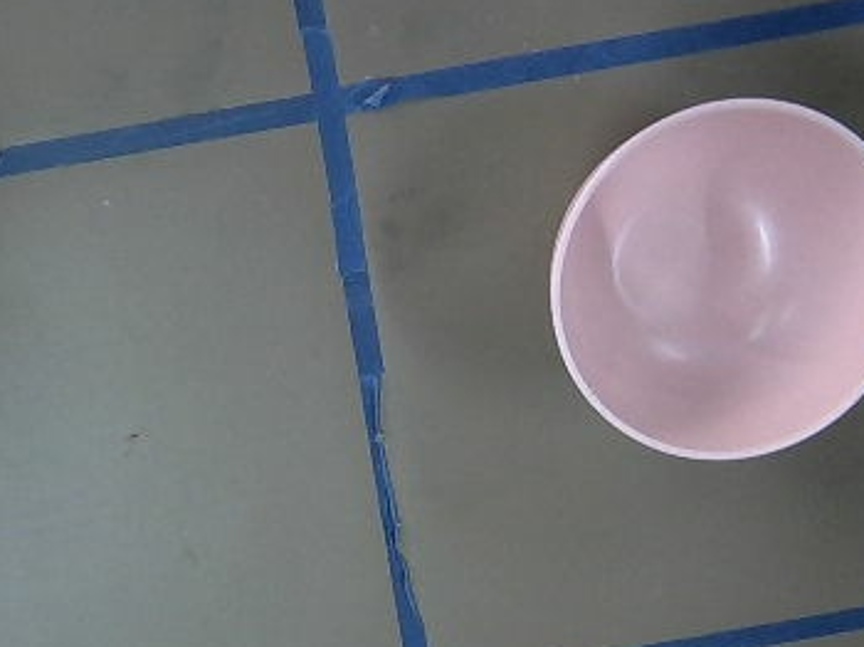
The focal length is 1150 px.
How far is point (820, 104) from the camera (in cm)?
41.4
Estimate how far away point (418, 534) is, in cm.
44.8
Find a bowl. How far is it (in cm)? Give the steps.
Pixel: (734, 280)
Edge pixels: (733, 100), (733, 458)
Span in pixels = 458 - 100 = 358 px
Physical span: about 12.0 cm
Depth = focal length * physical span / span in pixels = 1150 * 12.0 / 358 = 38.5 cm
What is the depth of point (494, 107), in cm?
40.9
